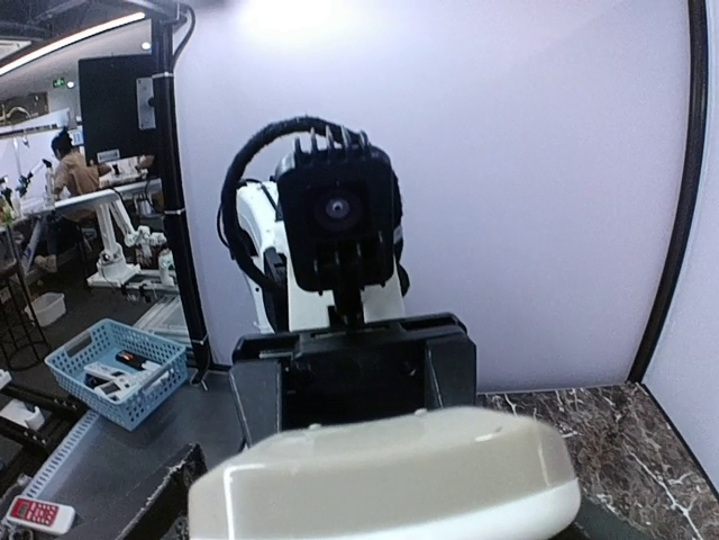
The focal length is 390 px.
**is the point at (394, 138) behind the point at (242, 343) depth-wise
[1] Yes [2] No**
[1] Yes

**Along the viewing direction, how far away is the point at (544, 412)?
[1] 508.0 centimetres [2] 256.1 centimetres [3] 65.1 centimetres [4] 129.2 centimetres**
[3] 65.1 centimetres

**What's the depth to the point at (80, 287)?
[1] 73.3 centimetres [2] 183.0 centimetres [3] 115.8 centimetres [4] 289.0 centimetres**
[4] 289.0 centimetres

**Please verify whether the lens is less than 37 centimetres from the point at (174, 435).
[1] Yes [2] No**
[2] No

